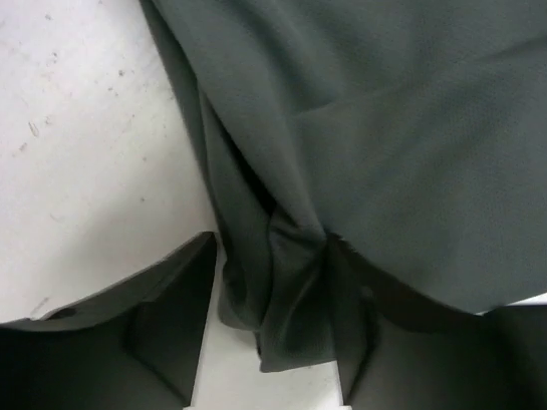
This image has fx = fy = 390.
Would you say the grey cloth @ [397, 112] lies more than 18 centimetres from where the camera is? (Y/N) N
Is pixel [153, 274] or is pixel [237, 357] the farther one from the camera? Pixel [237, 357], I'd say.
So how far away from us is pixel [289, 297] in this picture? The depth is 14.4 centimetres.
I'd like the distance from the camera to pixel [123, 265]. Maybe 15.1 centimetres.
